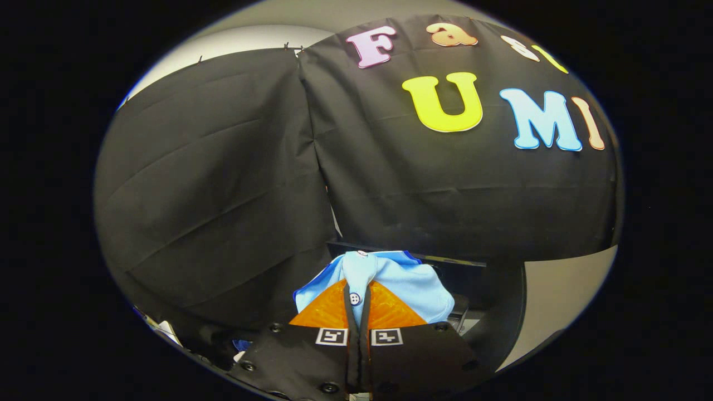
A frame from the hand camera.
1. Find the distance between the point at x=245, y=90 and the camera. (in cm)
Around 52.9 cm.
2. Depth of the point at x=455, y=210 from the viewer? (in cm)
Approximately 75.0 cm.
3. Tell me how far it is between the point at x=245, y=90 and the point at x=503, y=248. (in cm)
I get 150.2 cm.
